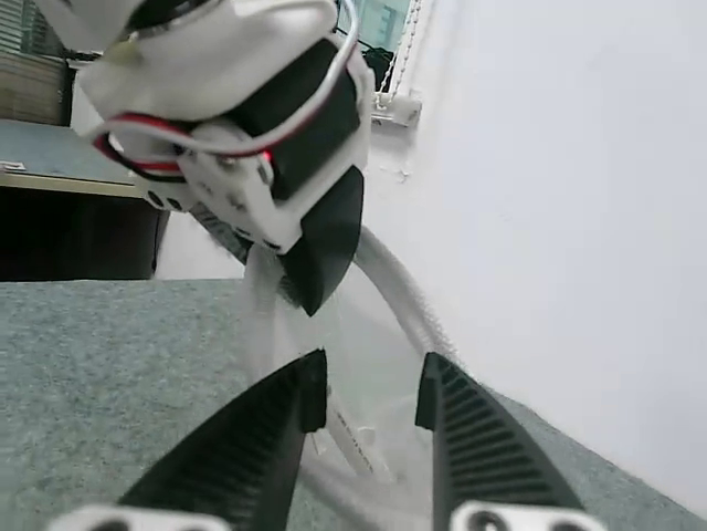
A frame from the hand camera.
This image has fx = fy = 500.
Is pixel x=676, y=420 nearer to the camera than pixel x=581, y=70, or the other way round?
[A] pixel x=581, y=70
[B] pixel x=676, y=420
[B]
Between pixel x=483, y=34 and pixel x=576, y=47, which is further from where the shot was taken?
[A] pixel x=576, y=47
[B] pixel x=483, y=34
[B]
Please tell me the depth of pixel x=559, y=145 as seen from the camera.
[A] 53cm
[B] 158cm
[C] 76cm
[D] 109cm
[A]
